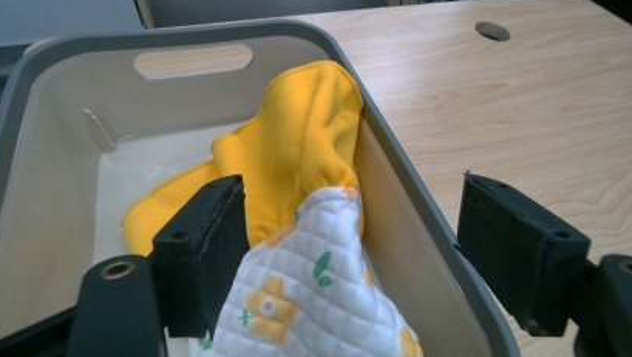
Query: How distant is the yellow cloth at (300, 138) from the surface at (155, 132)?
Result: Approximately 17.0 centimeters.
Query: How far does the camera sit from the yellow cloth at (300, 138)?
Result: Approximately 16.7 centimeters.
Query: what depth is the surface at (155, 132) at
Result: Approximately 27.9 centimeters.
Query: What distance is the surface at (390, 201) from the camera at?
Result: Approximately 19.1 centimeters.
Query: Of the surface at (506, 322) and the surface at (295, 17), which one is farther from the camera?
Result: The surface at (295, 17).
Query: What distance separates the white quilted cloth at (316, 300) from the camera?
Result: Approximately 14.6 centimeters.
